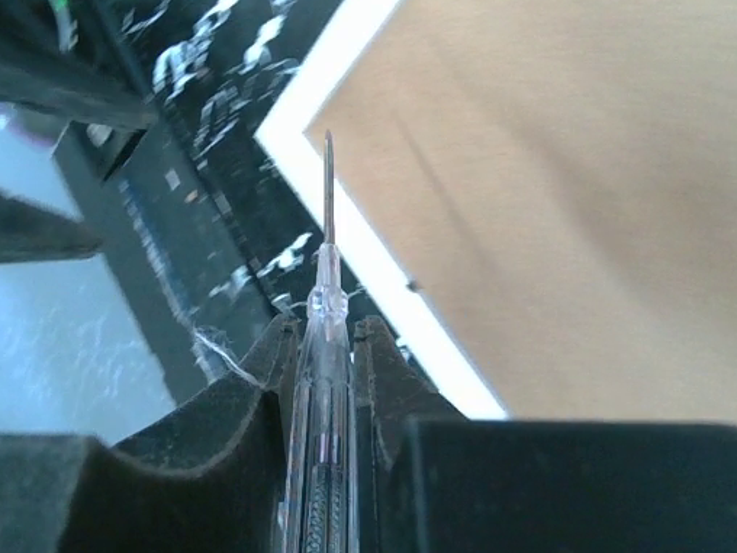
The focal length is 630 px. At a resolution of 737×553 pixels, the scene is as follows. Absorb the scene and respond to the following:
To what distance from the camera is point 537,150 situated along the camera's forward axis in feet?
0.74

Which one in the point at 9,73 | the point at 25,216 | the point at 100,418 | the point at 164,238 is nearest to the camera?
the point at 9,73

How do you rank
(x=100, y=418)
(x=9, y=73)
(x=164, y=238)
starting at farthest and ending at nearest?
(x=100, y=418), (x=164, y=238), (x=9, y=73)

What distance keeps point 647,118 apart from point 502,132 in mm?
50

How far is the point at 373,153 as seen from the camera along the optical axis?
0.27m

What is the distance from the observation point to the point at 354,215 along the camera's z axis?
0.28m

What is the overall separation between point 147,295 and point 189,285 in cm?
4.7

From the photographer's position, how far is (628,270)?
0.21m

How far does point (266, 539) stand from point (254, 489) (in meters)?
0.01

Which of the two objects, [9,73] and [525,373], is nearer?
[9,73]

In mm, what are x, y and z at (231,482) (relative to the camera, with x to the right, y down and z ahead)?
(-13, 19, 59)

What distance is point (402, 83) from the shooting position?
0.25 m

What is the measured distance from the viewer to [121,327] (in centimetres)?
45.0

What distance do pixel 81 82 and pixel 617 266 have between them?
17.6 centimetres

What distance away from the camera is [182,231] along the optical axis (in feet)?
1.28

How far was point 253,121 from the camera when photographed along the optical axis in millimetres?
332

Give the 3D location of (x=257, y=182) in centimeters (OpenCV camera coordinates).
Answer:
(-6.0, -5.1, 33.9)

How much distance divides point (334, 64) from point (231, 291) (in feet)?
0.53

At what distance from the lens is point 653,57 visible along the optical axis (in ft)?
0.65

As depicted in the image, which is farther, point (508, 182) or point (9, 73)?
point (508, 182)

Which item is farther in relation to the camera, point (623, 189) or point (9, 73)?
point (623, 189)

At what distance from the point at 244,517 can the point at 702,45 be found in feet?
0.63

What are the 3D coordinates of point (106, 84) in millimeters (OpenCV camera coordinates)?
(-70, -52, 166)
